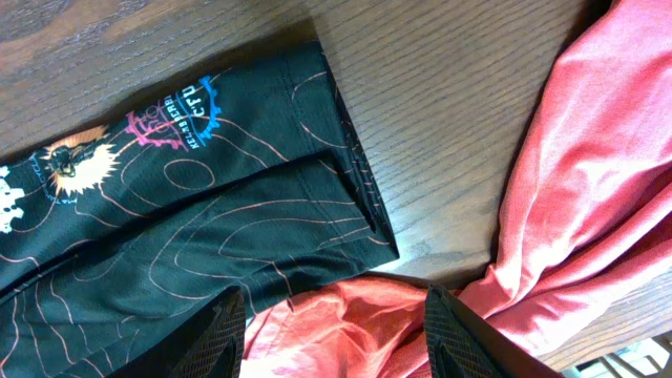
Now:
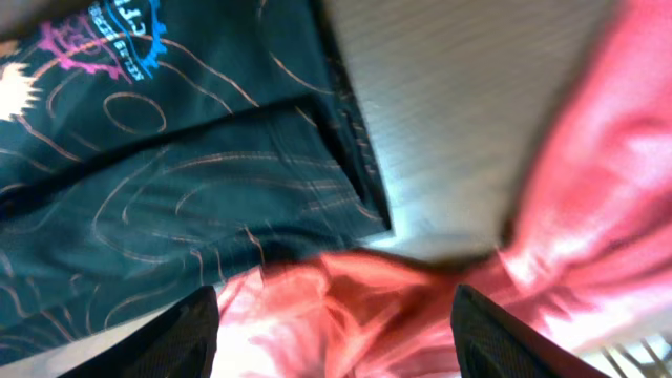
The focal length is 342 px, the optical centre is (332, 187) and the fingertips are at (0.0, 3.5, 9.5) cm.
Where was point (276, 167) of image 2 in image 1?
[304, 207]
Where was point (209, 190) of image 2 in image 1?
[247, 231]
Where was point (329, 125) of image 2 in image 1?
[344, 171]
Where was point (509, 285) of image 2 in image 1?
[500, 293]
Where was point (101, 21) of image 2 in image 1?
[172, 109]
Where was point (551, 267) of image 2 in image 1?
[531, 272]
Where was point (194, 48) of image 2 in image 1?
[241, 123]
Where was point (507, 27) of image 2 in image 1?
[470, 87]
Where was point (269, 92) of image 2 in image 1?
[297, 150]
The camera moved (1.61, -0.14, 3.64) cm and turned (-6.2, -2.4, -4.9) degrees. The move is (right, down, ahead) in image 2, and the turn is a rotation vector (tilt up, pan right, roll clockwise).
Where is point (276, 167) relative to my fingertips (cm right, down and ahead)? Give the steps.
Same point in image 1: (304, 207)
Lens distortion: small
Without the rotation = (304, 207) rotated by (6.2, 2.4, 4.9) degrees = (318, 168)
Shift in x = 318 − 276 = 42 px
Pixels from centre = 318 − 332 = -14 px
Depth = (focal length × move right − pixels from centre × move ahead) / shift = (342 × 1.61 − (-14) × 3.64) / 42 = (550.62 − (-50.96)) / 42 = 601.58 / 42 = 14.3 cm
Right of the camera = (x − centre x) × depth / focal length = (276 − 332) × 14.3 / 342 = -2.3 cm
Down from the camera = (y − centre y) × depth / focal length = (167 − 187) × 14.3 / 342 = -0.8 cm
From the fingertips = (right, down, depth) − fingertips = (-2.3, -0.8, 14.3) − (0.0, 3.5, 9.5) = (-2.3, -4.3, 4.8) cm
Between the fingers? no
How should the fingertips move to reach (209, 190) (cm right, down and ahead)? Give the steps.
Same point in image 1: (247, 231)
Lens distortion: small
Without the rotation = (247, 231) rotated by (6.2, 2.4, 4.9) degrees = (261, 187)
Shift in x = 261 − 209 = 52 px
Pixels from centre = 261 − 332 = -71 px
Depth = (focal length × move right − pixels from centre × move ahead) / shift = (342 × 1.61 − (-71) × 3.64) / 52 = (550.62 − (-258.44)) / 52 = 809.06 / 52 = 15.6 cm
Right of the camera = (x − centre x) × depth / focal length = (209 − 332) × 15.6 / 342 = -5.6 cm
Down from the camera = (y − centre y) × depth / focal length = (190 − 187) × 15.6 / 342 = 0.1 cm
From the fingertips = (right, down, depth) − fingertips = (-5.6, 0.1, 15.6) − (0.0, 3.5, 9.5) = (-5.6, -3.4, 6.1) cm
Between the fingers? no
